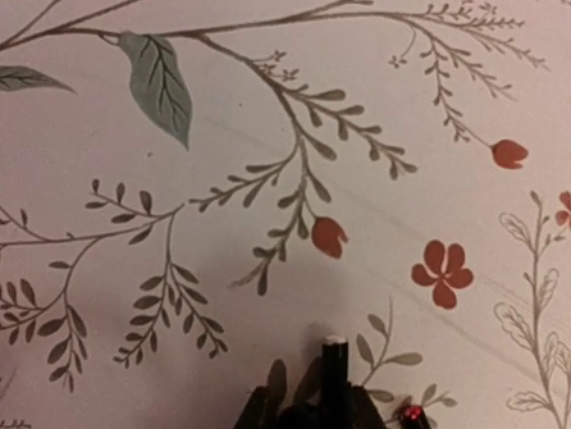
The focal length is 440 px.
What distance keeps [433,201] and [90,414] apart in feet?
0.346

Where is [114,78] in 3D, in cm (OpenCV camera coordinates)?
(-4.8, -3.7, 11.2)

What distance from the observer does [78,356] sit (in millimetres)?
101

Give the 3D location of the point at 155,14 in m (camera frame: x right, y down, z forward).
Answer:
(-0.039, -0.058, 0.115)

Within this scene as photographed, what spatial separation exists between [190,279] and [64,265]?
34 millimetres

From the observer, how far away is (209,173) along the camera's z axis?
108 millimetres

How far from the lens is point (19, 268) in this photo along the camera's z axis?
104 millimetres

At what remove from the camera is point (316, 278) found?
105 mm

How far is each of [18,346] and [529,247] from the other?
0.465ft

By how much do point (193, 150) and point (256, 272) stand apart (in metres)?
0.035

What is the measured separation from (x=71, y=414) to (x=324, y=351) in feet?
0.226

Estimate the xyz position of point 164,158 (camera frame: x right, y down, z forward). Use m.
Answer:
(-0.031, -0.014, 0.109)

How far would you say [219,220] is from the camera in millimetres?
107

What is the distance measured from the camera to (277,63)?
0.371ft

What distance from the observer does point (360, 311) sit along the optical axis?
10.4 centimetres

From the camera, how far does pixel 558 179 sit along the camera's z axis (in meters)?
0.110

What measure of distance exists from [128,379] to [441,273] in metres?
0.083

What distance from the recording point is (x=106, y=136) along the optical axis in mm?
109
